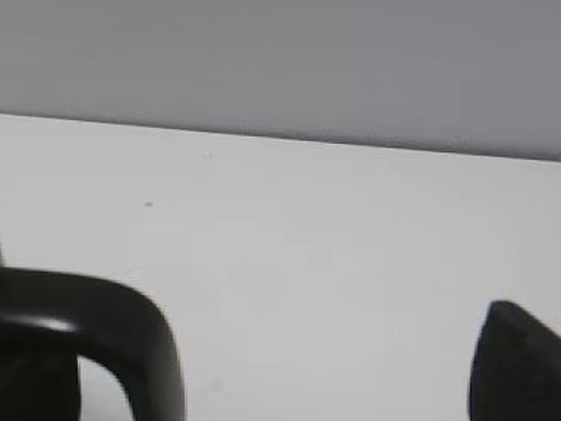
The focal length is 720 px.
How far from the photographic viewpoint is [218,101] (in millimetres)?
298

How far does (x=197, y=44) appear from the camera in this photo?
28.5 cm

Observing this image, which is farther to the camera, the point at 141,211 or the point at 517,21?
the point at 517,21

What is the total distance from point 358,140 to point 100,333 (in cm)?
21.7

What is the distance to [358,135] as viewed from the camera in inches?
11.95

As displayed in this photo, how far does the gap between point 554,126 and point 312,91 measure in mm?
101

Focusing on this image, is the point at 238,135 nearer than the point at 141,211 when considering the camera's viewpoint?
No

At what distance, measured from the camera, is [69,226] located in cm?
23.2

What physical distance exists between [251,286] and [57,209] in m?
0.074

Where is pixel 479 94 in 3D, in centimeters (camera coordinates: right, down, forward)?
(8.0, -4.7, 29.0)

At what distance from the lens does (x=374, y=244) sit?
235 millimetres

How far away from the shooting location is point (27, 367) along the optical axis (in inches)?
3.86

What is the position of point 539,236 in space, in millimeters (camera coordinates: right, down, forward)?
(88, 9, 244)

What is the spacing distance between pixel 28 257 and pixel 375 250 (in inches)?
4.25

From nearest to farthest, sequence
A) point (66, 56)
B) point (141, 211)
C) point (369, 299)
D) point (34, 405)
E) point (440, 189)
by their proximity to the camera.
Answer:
1. point (34, 405)
2. point (369, 299)
3. point (141, 211)
4. point (440, 189)
5. point (66, 56)

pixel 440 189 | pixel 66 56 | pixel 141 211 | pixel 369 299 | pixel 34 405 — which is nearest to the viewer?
pixel 34 405

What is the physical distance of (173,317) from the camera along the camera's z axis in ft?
0.660

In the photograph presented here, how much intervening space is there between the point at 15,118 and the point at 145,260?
4.41 inches

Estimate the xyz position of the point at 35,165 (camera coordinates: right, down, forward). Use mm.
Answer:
(-89, -16, 263)

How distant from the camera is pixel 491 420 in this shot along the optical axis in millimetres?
113

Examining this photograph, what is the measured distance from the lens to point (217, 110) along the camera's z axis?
30.1 cm

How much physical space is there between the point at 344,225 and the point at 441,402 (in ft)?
0.254

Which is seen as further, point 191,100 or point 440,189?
point 191,100
